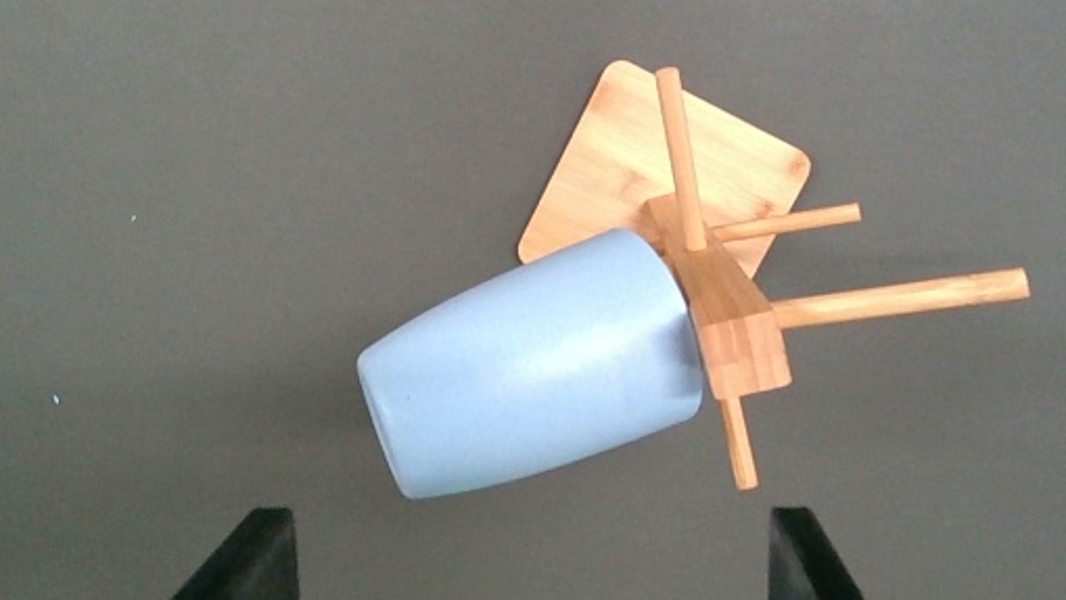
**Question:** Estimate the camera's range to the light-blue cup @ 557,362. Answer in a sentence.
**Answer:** The light-blue cup @ 557,362 lies at roughly 27.2 cm from the camera.

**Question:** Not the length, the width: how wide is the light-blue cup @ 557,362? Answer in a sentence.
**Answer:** Measured across, the light-blue cup @ 557,362 comes to 7.0 cm.

